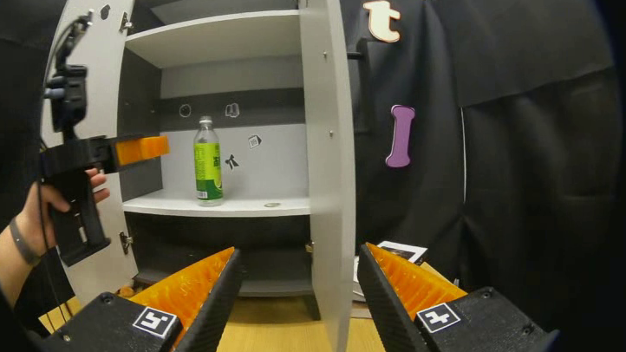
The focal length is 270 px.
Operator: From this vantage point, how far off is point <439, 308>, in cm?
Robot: I'd say 7.6 centimeters.
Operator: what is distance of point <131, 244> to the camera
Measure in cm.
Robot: Estimated at 55.6 centimeters.
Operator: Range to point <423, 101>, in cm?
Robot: Depth: 104.1 centimeters.
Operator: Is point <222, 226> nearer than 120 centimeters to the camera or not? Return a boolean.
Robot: true
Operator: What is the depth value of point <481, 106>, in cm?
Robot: Its depth is about 91.3 centimeters.
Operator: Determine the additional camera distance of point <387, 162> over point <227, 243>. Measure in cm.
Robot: Close to 26.2 centimeters.
